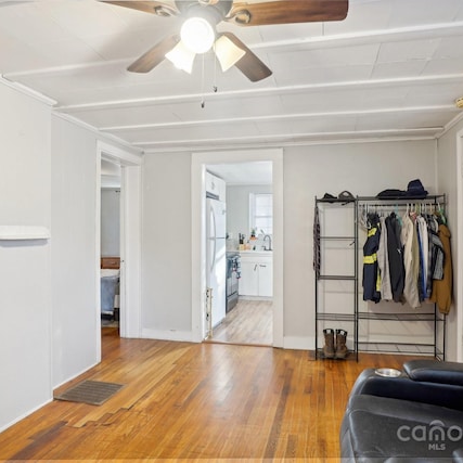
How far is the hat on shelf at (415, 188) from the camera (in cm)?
348.4
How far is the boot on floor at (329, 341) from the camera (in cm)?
350.4
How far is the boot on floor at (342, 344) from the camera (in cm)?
350.4
